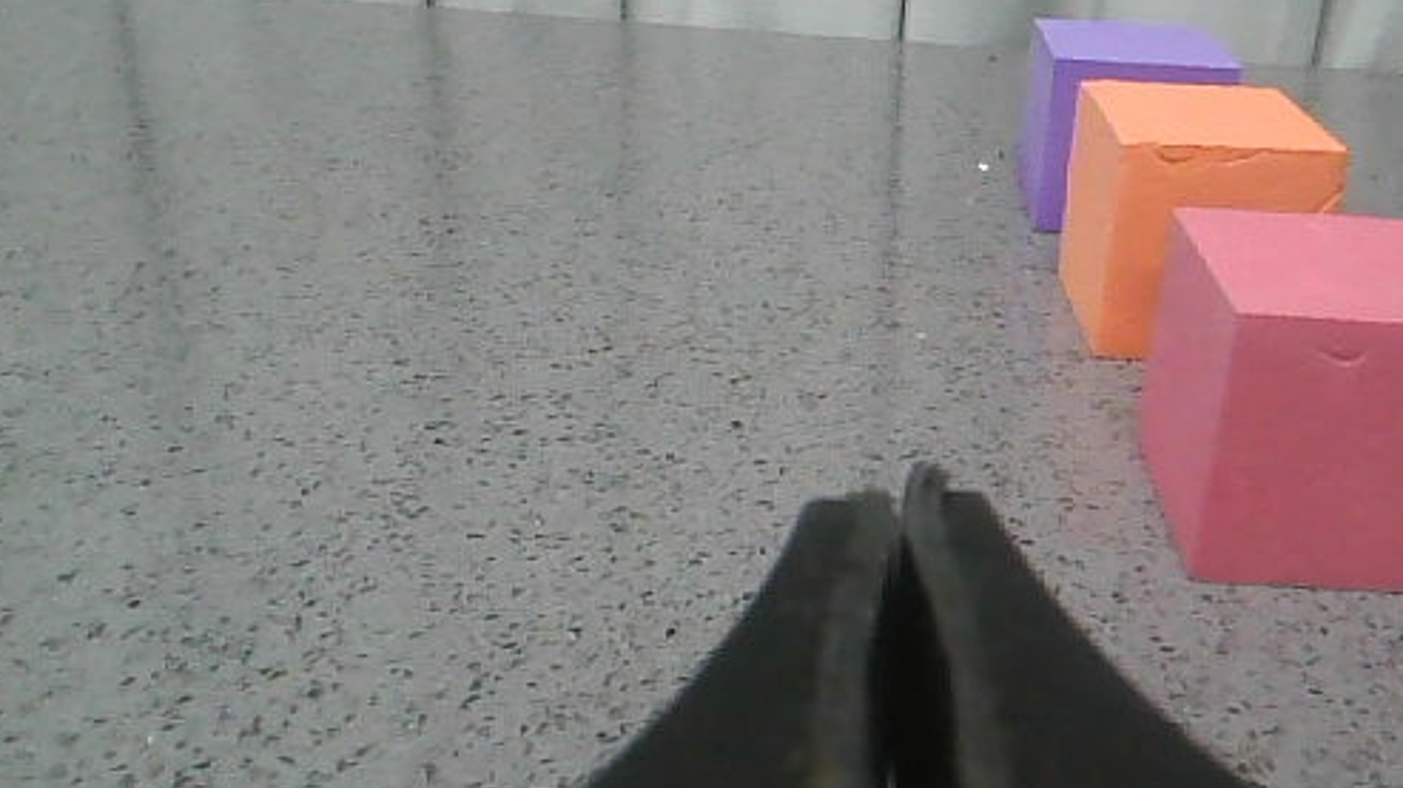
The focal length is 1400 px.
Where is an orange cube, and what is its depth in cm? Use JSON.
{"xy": [1159, 149], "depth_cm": 35.9}
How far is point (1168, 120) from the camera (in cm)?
37.8
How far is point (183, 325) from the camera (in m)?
0.360
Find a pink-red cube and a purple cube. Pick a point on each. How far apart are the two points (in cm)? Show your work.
Pink-red cube: pixel (1341, 368), depth ≈ 26.8 cm
Purple cube: pixel (1071, 49), depth ≈ 45.6 cm
Gap across the image ≈ 9.4 cm
Depth gap = 45.6 − 26.8 = 18.8 cm
Total distance = √(gap across the image² + depth gap²) = √(9.4² + 18.8²) = 21.0 cm
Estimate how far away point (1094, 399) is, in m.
0.358
